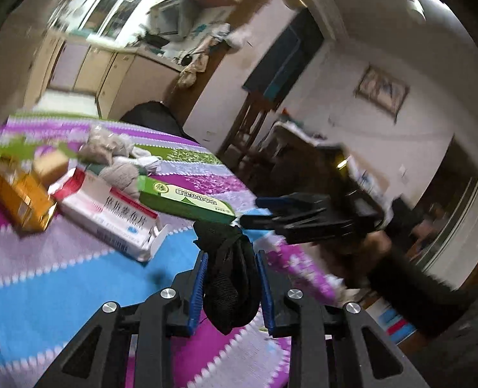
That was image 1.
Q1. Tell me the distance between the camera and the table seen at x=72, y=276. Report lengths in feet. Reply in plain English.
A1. 0.3 feet or so.

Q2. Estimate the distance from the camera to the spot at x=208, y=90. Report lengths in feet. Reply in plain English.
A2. 4.6 feet, roughly.

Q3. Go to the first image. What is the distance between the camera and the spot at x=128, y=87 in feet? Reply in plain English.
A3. I'd estimate 3.9 feet.

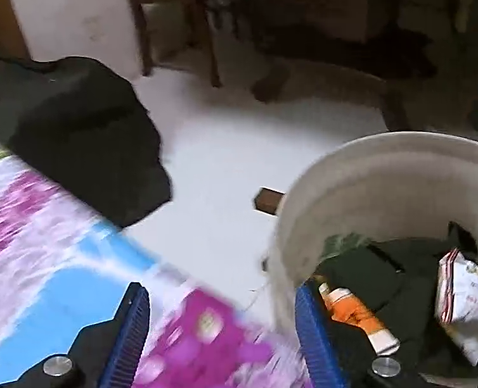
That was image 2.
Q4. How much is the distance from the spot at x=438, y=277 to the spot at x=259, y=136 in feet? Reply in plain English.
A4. 3.0 feet or so.

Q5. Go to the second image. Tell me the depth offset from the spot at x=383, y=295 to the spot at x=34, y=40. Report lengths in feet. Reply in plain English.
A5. Roughly 2.9 feet.

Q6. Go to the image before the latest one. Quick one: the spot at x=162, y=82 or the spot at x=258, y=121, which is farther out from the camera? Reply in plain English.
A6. The spot at x=258, y=121, I'd say.

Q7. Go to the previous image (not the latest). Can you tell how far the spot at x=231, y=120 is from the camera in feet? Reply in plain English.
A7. It's 5.8 feet away.

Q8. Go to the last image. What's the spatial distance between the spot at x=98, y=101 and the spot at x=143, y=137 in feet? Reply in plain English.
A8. About 0.6 feet, straight-line.

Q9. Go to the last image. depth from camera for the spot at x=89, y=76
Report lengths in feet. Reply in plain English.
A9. The camera is 3.6 feet from the spot at x=89, y=76.

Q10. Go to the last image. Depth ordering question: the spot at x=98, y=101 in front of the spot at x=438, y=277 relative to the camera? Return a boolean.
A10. false

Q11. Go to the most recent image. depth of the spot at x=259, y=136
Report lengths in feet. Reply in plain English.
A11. The camera is 3.8 feet from the spot at x=259, y=136.

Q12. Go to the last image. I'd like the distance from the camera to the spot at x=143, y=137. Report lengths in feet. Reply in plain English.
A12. I'd say 3.8 feet.

